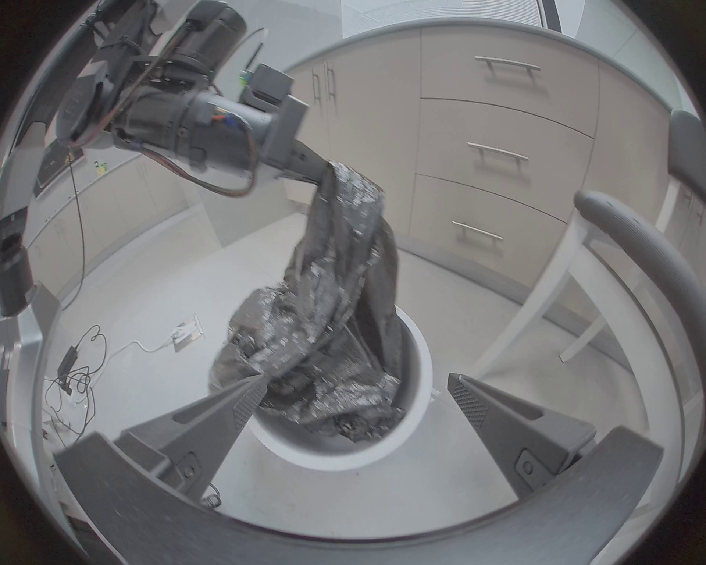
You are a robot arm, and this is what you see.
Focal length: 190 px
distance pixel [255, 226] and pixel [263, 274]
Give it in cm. 44.9 centimeters.
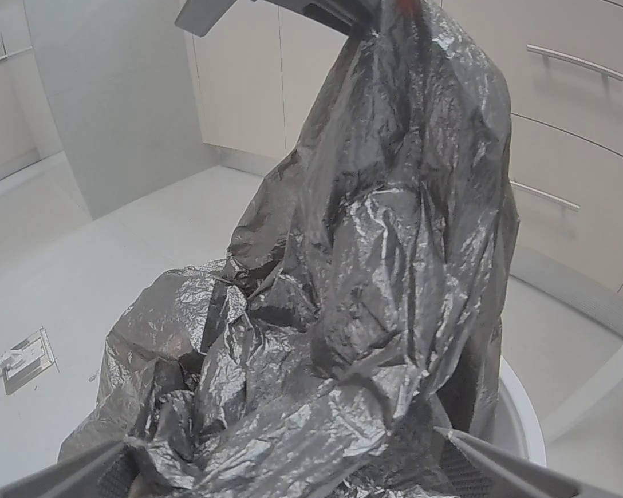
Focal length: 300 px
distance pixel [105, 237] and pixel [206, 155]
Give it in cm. 50.6 centimeters.
